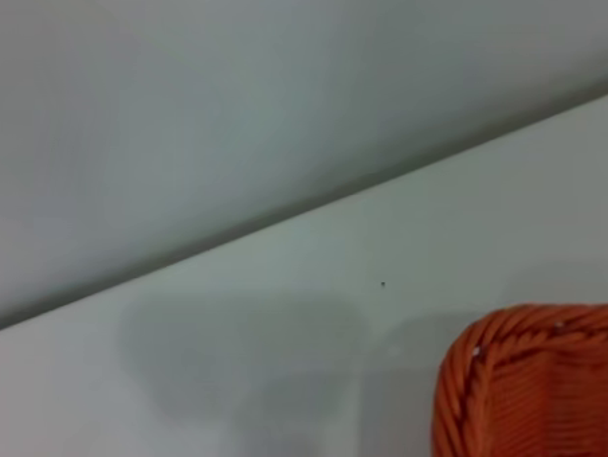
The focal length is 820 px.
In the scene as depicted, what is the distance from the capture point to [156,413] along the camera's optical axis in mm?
339

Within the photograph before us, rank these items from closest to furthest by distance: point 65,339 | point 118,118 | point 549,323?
point 549,323, point 118,118, point 65,339

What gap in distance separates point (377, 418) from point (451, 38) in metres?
0.16

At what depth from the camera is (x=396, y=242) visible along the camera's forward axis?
0.38 m

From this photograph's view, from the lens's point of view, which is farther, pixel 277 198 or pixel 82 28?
pixel 277 198

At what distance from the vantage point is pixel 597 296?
1.174 feet

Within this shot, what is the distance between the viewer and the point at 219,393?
1.122ft

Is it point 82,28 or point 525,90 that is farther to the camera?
point 525,90

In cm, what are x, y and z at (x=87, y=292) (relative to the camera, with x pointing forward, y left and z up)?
(38.6, 10.3, -3.0)

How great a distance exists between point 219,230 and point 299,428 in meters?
0.11

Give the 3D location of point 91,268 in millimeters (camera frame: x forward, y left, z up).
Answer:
(374, 98, -18)

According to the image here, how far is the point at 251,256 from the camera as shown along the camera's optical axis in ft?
1.23

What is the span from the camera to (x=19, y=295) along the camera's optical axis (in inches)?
14.54

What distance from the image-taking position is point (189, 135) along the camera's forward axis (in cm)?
32.8

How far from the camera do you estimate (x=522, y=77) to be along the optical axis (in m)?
0.39

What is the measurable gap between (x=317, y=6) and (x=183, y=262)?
137 millimetres

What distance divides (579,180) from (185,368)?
0.658 feet

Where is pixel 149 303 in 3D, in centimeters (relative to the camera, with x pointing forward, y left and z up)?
(36.5, 6.9, -3.4)

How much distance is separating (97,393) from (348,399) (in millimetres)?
107

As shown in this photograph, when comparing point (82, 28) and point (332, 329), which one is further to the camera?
point (332, 329)

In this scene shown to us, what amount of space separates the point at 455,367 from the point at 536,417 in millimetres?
65

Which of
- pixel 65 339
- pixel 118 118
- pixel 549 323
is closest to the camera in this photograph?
pixel 549 323

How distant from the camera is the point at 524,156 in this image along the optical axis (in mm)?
396
